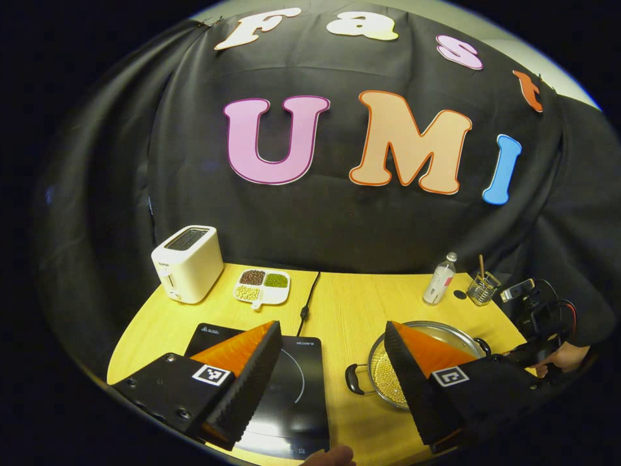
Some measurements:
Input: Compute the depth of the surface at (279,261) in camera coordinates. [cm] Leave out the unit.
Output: 64.8
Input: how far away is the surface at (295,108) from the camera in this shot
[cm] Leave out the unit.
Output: 42.5
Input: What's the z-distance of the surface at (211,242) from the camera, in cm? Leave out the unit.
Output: 51.2
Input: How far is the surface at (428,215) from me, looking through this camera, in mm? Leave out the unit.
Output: 541
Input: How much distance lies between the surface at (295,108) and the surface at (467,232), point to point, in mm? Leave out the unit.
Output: 685
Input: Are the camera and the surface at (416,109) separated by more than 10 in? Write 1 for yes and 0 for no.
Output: 1
